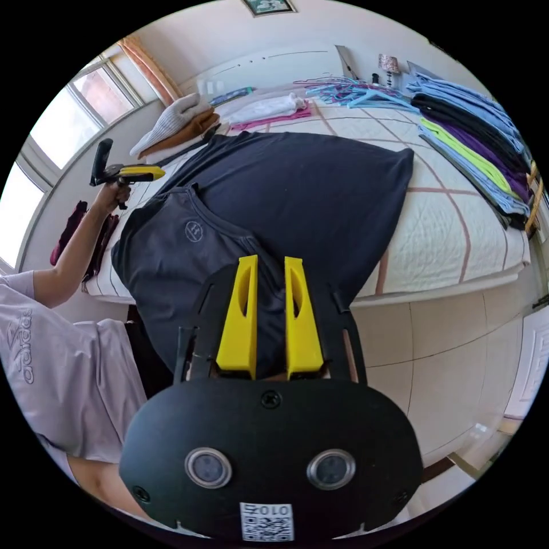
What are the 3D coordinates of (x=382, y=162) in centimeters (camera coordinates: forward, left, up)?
(20.9, -20.1, 22.0)

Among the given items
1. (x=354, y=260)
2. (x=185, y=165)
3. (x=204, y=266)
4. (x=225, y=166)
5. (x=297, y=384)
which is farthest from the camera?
(x=185, y=165)

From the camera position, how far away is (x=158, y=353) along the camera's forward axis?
0.220 m

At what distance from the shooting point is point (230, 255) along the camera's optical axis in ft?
0.723

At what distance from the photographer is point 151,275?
262 millimetres

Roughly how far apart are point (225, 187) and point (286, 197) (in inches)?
5.26

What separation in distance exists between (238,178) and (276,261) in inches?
8.12

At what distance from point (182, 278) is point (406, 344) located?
34.45 inches

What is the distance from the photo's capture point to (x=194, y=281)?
0.783 feet

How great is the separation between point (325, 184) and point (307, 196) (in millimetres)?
39

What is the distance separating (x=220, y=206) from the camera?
0.263 meters

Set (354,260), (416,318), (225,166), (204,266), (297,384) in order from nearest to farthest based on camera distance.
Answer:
1. (297,384)
2. (354,260)
3. (204,266)
4. (225,166)
5. (416,318)

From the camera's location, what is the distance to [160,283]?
25.3cm

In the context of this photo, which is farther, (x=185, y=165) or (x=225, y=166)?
(x=185, y=165)

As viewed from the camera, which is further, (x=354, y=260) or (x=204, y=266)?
(x=204, y=266)

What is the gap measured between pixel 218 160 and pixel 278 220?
292 mm

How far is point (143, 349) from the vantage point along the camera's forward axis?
252 mm

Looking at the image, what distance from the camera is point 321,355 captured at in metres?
0.063

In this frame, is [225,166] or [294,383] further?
[225,166]

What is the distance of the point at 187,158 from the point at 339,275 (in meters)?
0.664

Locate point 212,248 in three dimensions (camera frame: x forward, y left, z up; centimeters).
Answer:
(23.5, 9.7, 5.0)

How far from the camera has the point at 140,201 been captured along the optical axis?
0.446 m

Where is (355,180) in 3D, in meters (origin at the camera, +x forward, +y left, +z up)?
(0.211, -0.129, 0.161)
